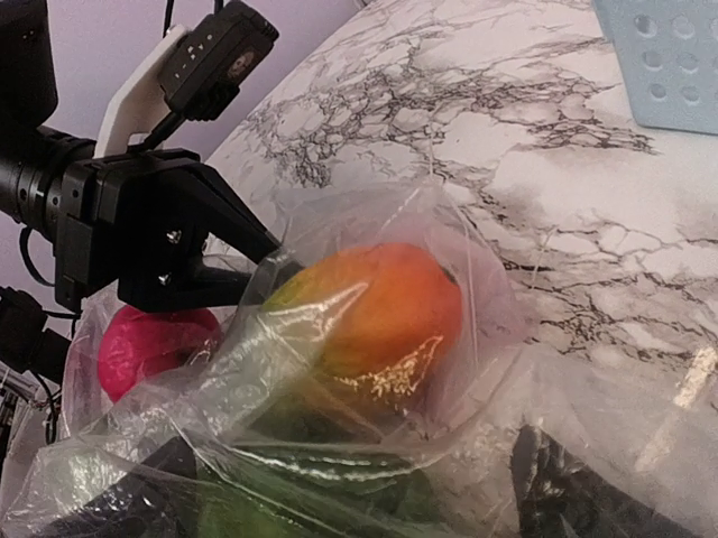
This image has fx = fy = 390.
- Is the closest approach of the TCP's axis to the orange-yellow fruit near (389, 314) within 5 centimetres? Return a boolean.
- true
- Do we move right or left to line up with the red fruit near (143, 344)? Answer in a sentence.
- Horizontally, the red fruit near (143, 344) is offset from the gripper to the left.
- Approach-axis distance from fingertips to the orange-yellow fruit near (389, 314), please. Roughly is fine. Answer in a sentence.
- Counting only the direction the gripper points, the orange-yellow fruit near (389, 314) is ahead of the jaw tips by 4 centimetres.
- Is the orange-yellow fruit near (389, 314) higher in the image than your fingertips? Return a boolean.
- True.
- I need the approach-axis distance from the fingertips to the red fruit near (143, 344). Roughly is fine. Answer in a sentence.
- The forward offset of the red fruit near (143, 344) from the gripper's fingertips along the gripper's pointing direction is 7 centimetres.
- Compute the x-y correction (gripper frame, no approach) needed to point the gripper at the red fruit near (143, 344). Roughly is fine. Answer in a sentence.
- To center the red fruit near (143, 344) on the tool axis, the gripper moves 10 centimetres left and 2 centimetres down.
